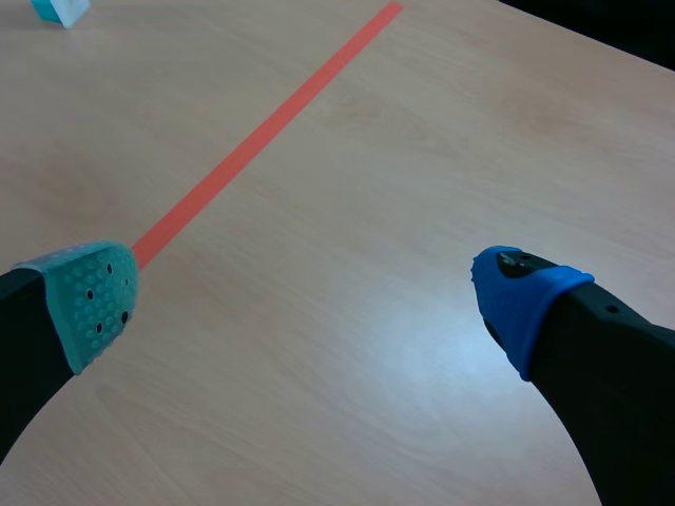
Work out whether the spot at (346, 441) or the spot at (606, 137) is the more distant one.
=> The spot at (606, 137)
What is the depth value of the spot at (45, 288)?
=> About 8.0 centimeters
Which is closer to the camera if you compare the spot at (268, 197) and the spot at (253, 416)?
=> The spot at (253, 416)
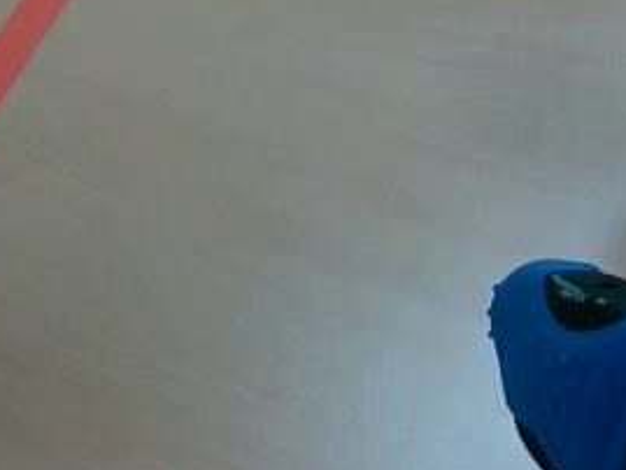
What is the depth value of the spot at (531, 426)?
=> About 10.7 centimeters
